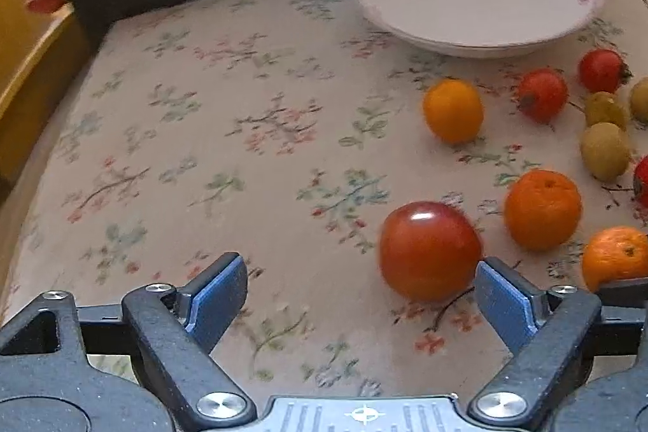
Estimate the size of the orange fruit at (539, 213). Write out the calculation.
Physical span: about 3.6 cm
Opposite edges: (523, 247), (560, 173)
Span in the image = sqrt((560 - 523)^2 + (247 - 173)^2) = 83 px
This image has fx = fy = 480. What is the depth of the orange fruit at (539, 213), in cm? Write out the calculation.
Depth = focal length * physical span / span in the image = 480 * 3.6 / 83 = 20.8 cm
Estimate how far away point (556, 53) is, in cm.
29.2
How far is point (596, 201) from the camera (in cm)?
21.6
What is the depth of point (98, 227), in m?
0.25
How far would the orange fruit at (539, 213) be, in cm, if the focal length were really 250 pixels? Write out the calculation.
Depth = focal length * physical span / span in the image = 250 * 3.6 / 83 = 10.8 cm
